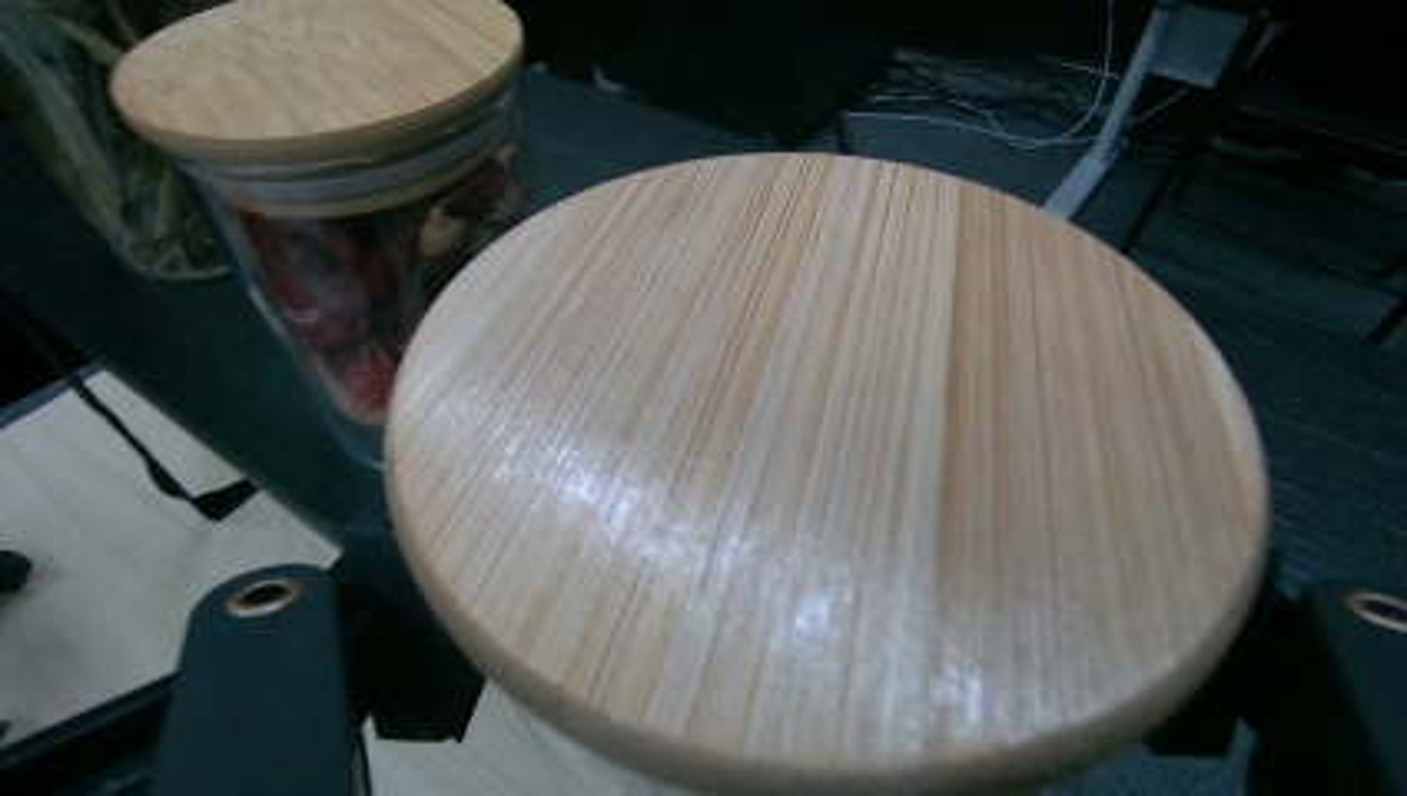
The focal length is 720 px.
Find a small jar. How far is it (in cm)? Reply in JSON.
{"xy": [330, 107], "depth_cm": 11.2}
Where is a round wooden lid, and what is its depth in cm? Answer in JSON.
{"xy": [827, 469], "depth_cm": 7.0}
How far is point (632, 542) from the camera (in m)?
0.064
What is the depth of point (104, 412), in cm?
33.7
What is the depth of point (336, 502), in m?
0.165
